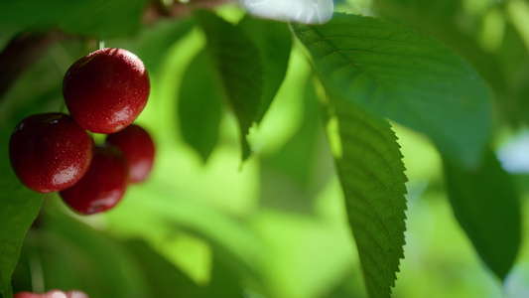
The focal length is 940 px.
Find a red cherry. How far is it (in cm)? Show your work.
Pixel: (106, 89)
Opposite edges: (71, 116), (142, 62)
Span in the image = sqrt((142 - 71)^2 + (116 - 62)^2) = 89 px
Actual span: about 2.5 cm
Distance from the camera = focal length * actual span / span in the image = 940 * 2.5 / 89 = 26.4 cm
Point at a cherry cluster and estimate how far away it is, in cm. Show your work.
Pixel: (72, 143)
Opposite edges: (55, 191), (136, 56)
Span in the image = sqrt((136 - 55)^2 + (191 - 56)^2) = 157 px
Actual span: about 4.5 cm
Distance from the camera = focal length * actual span / span in the image = 940 * 4.5 / 157 = 26.9 cm
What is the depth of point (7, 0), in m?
0.271
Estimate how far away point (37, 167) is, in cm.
26.3
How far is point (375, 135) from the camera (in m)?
0.261
